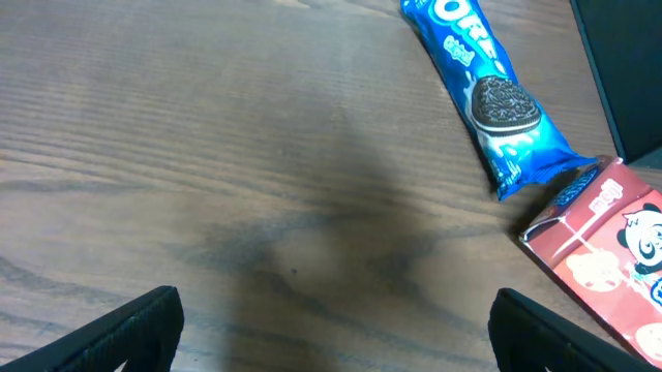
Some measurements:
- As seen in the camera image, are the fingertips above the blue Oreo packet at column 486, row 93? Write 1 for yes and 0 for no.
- 0.
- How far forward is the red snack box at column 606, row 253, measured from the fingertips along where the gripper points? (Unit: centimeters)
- About 6.9 centimeters, forward only.
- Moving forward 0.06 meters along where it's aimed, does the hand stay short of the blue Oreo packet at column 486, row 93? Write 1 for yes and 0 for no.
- 1
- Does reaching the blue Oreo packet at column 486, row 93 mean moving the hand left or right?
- Going by the photo, right.
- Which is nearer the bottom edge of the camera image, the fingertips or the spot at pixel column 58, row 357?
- The spot at pixel column 58, row 357 is nearer the bottom of the camera image than the fingertips.
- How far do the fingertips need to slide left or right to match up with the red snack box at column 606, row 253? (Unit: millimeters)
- Just about 142 millimeters to the right.
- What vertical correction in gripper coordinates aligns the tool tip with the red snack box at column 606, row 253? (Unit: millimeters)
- It's 35 millimeters down in the gripper's frame.
